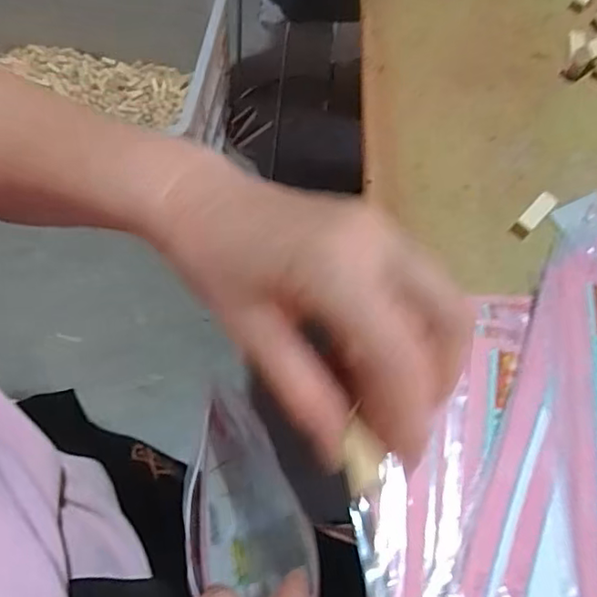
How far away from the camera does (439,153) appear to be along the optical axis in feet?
1.192

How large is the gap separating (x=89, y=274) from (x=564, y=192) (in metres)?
0.935

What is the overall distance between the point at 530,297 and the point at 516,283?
1.1cm

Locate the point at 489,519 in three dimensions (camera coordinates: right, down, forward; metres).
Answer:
(0.088, 0.102, 0.265)

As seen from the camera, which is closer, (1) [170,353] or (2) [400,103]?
(2) [400,103]

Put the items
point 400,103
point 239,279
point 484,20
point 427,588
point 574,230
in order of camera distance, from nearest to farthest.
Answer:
point 239,279 → point 427,588 → point 574,230 → point 400,103 → point 484,20

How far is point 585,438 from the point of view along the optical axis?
11.19 inches

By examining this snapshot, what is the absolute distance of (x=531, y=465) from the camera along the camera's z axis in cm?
27.7

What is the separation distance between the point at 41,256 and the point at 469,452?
3.437 ft

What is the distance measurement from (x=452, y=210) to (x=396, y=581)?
20.8 centimetres

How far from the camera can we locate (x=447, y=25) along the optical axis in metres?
0.412

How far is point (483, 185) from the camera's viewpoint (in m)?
0.360

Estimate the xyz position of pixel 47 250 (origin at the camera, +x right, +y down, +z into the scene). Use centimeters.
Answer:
(-50.3, -9.7, 113.2)

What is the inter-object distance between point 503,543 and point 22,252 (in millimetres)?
1110

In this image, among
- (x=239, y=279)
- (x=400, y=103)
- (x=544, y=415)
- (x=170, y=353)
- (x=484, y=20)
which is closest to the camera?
(x=239, y=279)

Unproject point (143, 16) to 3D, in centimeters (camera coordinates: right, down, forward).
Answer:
(-32.1, -58.2, 118.4)

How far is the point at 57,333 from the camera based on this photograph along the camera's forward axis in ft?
3.466

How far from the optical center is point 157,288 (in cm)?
107.6

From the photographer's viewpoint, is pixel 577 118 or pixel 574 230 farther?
pixel 577 118

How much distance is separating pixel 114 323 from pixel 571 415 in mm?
911

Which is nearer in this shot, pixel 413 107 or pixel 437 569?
pixel 437 569

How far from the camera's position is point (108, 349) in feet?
3.412

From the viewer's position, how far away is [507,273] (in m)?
0.332
